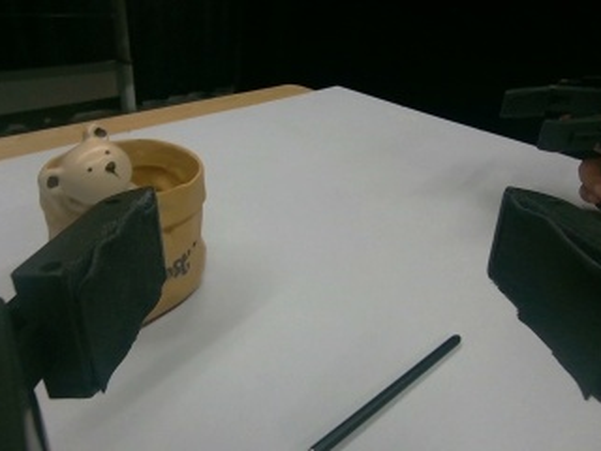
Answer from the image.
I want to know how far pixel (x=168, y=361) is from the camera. Roughly 20.1 centimetres.
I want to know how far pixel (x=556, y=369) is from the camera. Roughly 22.9 centimetres.
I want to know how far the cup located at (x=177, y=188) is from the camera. Roughly 19.4 centimetres.
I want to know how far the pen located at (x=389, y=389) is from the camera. Roughly 19.9 centimetres.
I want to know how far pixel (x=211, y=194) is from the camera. Roughly 34.6 centimetres.
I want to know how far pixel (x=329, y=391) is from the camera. Roughly 19.9 centimetres.
